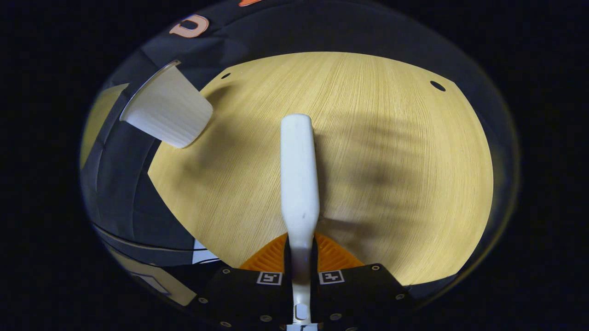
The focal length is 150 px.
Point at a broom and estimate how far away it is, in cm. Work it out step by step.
Pixel: (299, 170)
Endpoints: (284, 222), (317, 221)
Size in the image = sqrt((317 - 284)**2 + (222 - 221)**2) = 33 px
Real size ~ 2.5 cm
Depth = focal length * real size / size in the image = 150 * 2.5 / 33 = 11.4 cm
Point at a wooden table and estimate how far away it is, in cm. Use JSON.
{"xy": [368, 151], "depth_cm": 15.9}
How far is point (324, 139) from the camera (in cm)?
18.0
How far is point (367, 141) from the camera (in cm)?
16.3
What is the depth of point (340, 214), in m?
0.14
